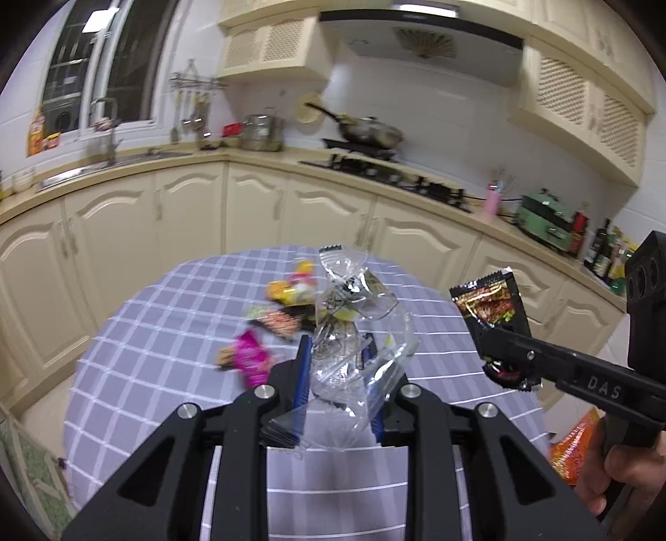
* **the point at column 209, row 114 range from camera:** 54.5 inches
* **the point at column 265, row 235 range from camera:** 47.4 inches
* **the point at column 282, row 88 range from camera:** 55.2 inches
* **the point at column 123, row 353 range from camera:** 7.7 inches
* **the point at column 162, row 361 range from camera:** 8.2 inches
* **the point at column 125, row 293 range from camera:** 34.3 inches
